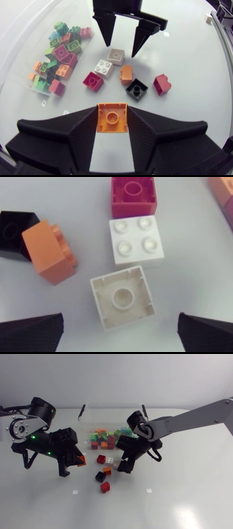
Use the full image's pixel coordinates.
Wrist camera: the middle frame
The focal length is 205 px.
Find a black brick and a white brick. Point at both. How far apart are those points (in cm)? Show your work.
Black brick: pixel (11, 233), depth ≈ 13.2 cm
White brick: pixel (136, 238), depth ≈ 13.1 cm
Gap in the image plane ≈ 8.9 cm
Depth gap = 13.2 − 13.1 = 0.1 cm
Distance = √(gap in the image plane² + depth gap²) = √(8.9² + 0.1²) = 8.9 cm
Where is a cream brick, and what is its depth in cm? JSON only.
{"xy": [124, 297], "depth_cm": 11.9}
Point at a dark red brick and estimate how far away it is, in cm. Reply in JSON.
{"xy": [133, 193], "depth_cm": 15.0}
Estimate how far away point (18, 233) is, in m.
0.13
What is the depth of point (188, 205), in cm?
16.3
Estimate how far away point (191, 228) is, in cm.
15.6
